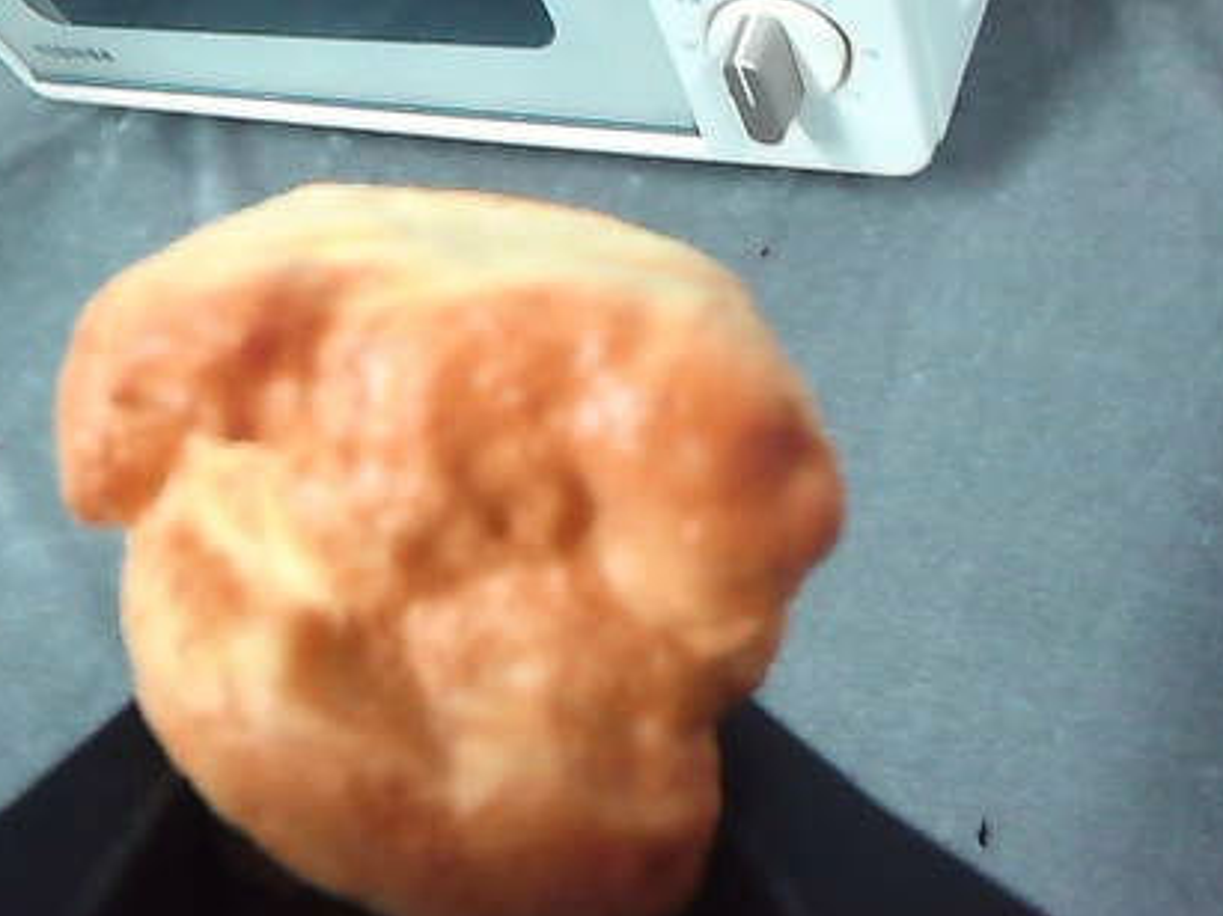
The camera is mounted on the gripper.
Edge to edge, the golden-brown lumpy bread bun at <456, 554> spans 46 mm.
Looking at the grey cloth desk at <1123, 507> and the golden-brown lumpy bread bun at <456, 554>, the camera sits closer to the golden-brown lumpy bread bun.
The actual distance between the golden-brown lumpy bread bun at <456, 554> and the grey cloth desk at <1123, 507> is close to 303 mm.
